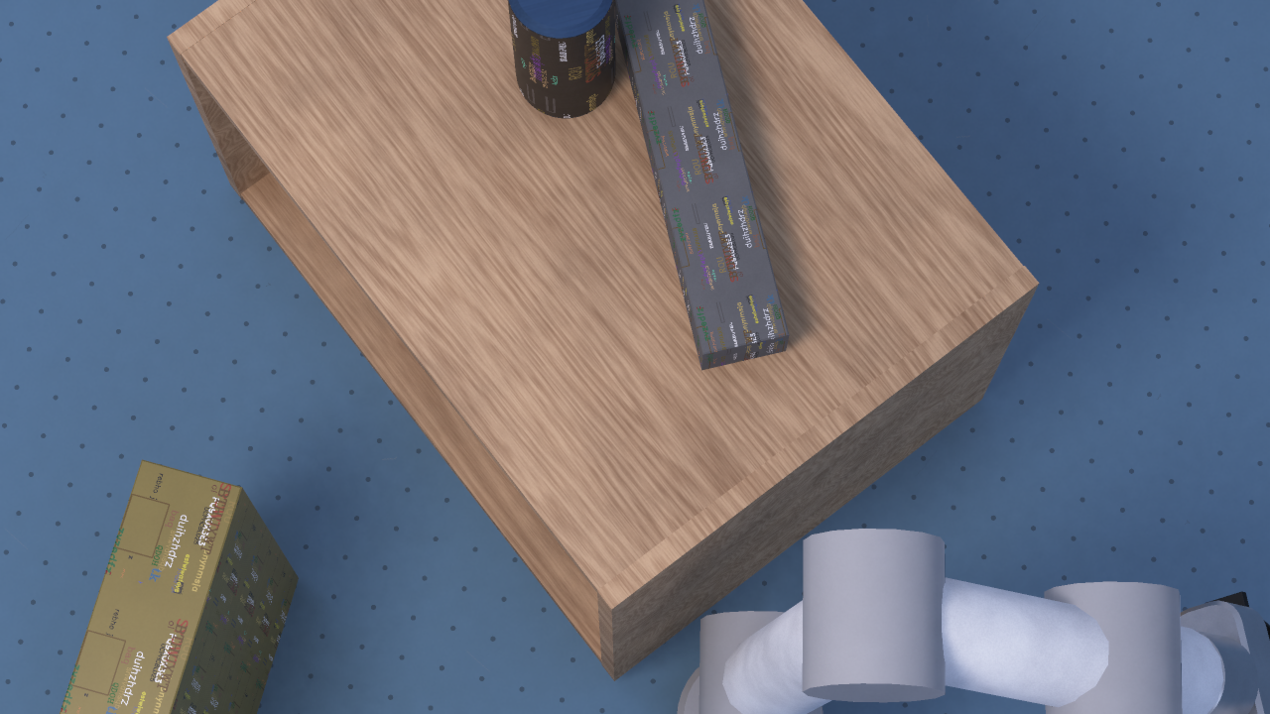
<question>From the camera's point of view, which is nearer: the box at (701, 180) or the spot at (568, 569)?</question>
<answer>box at (701, 180)</answer>
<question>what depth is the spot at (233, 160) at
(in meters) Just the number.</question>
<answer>1.8</answer>
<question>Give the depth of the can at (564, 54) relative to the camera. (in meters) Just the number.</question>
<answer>1.5</answer>
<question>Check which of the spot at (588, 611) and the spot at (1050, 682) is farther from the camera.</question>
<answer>spot at (588, 611)</answer>
